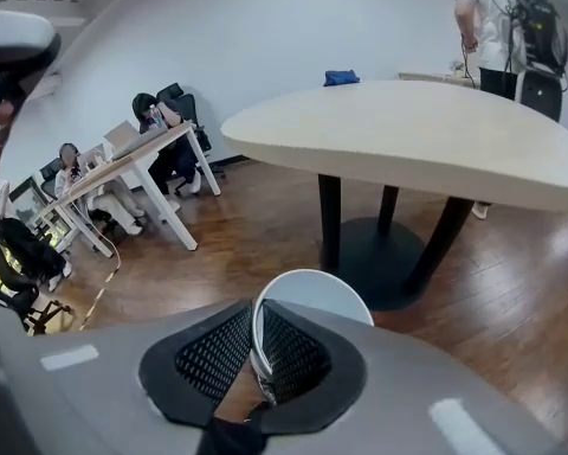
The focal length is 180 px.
Input: Depth to the spot at (374, 85), please. Use a full sentence.
Output: In this image, the depth of the spot at (374, 85) is roughly 47.3 centimeters.
Input: distance between the spot at (230, 103) and the spot at (199, 245)? Use a full sentence.
Output: Measured in 3D, the distance from the spot at (230, 103) to the spot at (199, 245) is 149.6 centimeters.
Input: What's the depth to the spot at (295, 57)? Use a full sentence.
Output: Measured from the camera, the spot at (295, 57) is 129.0 centimeters away.
Input: depth check: the spot at (214, 283) vs the spot at (199, 245), which is farther
Use a full sentence.
Output: Between the spot at (214, 283) and the spot at (199, 245), the more distant from the lens is the spot at (199, 245).
